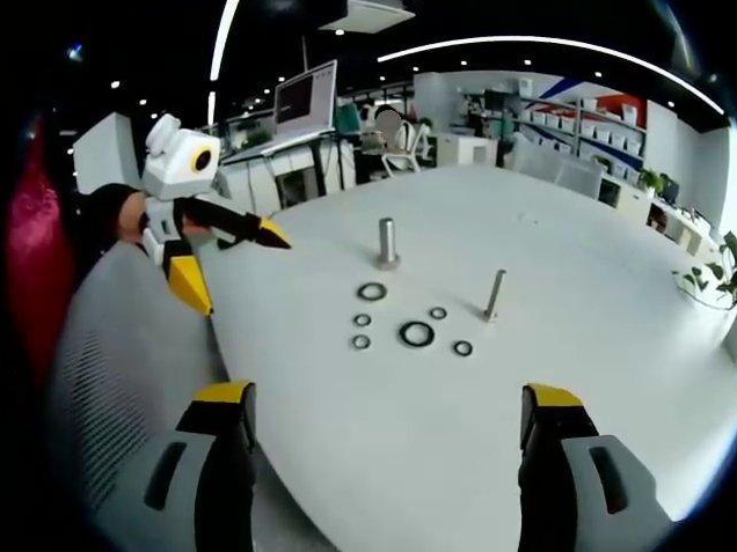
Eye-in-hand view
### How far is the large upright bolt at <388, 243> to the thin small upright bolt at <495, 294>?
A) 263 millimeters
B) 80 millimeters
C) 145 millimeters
C)

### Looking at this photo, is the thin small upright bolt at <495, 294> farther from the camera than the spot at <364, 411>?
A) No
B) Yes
B)

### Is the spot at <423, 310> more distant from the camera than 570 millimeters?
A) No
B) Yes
A)

